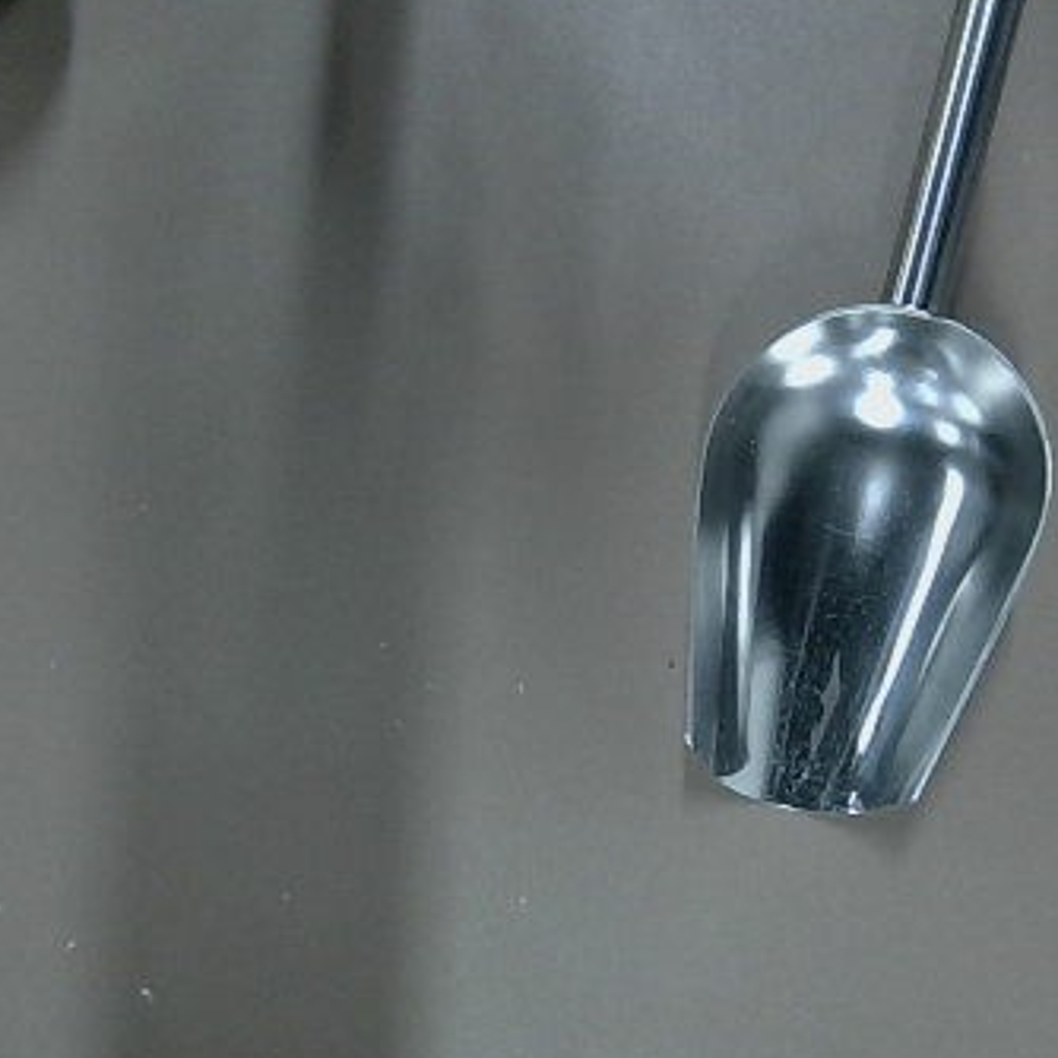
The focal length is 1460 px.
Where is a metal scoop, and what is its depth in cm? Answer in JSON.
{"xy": [882, 460], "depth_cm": 42.0}
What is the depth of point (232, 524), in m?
0.44
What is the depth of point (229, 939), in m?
0.44
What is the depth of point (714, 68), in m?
0.46
